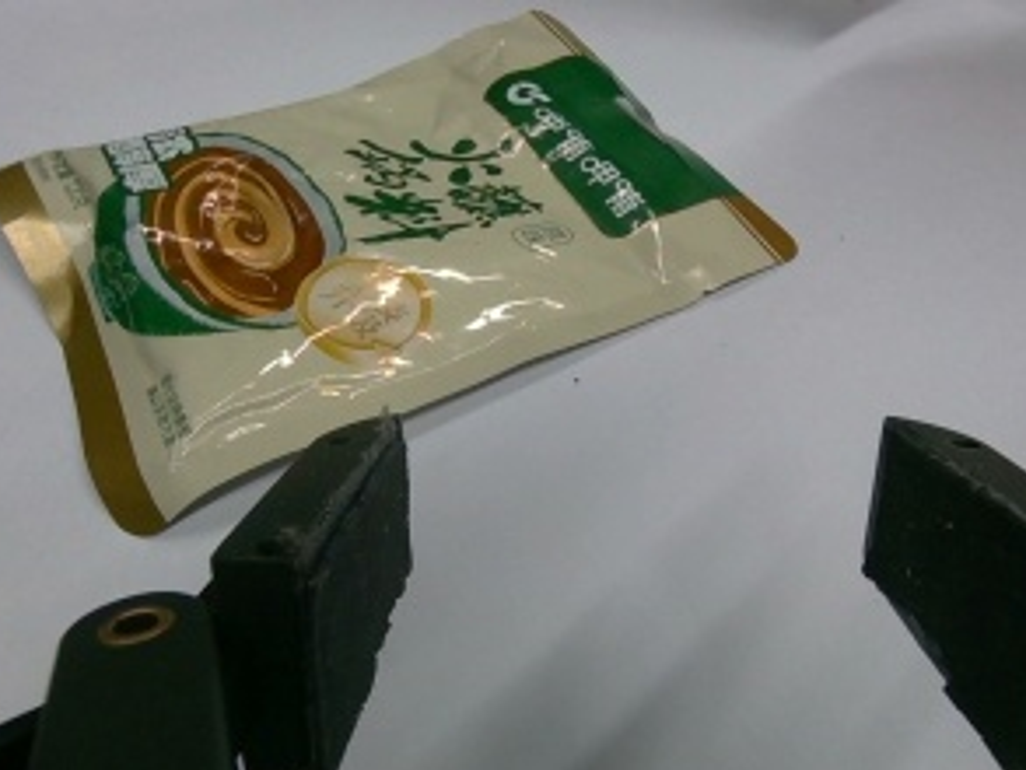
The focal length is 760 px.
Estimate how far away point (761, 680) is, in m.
0.141
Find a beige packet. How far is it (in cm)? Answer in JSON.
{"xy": [302, 260], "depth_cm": 17.6}
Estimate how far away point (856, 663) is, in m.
0.145
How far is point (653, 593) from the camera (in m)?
0.149
